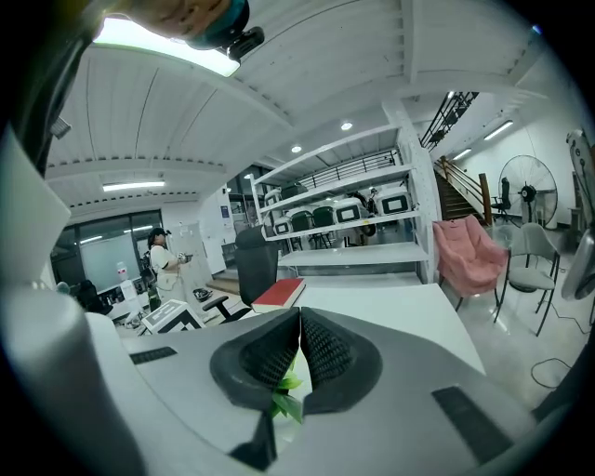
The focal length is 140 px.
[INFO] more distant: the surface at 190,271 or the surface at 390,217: surface at 190,271
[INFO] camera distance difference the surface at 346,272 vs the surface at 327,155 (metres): 0.74
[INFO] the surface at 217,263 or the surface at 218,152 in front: surface at 218,152
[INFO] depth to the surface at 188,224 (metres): 3.42
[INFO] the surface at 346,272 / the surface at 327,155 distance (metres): 1.79
